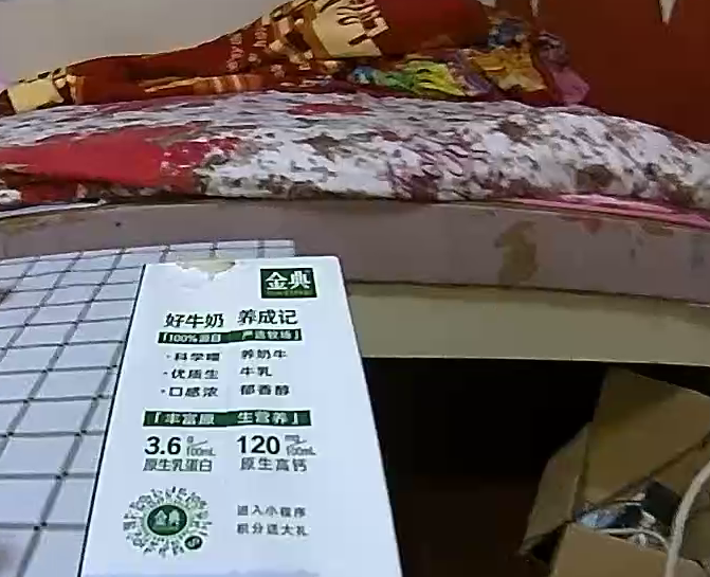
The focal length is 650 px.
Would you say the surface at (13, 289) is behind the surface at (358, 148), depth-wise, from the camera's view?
no
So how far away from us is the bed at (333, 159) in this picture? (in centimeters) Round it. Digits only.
71
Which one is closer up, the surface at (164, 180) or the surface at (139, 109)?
surface at (164, 180)
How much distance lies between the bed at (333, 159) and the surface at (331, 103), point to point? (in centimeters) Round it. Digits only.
50
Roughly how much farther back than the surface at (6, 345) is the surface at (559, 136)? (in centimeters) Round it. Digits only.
35
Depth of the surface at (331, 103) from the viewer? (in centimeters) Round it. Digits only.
116
